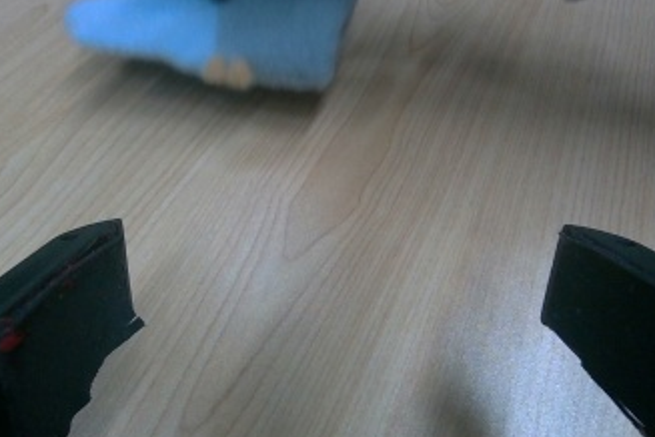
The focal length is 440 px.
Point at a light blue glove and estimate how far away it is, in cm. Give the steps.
Pixel: (251, 39)
Endpoints: (73, 37), (341, 37)
Apparent size = 341 − 73 = 268 px
True size ≈ 10.8 cm
Depth = focal length × true size ÷ apparent size = 440 × 10.8 ÷ 268 = 17.7 cm
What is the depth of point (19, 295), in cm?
6.1
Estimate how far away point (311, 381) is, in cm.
12.0
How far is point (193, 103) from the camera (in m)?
0.20
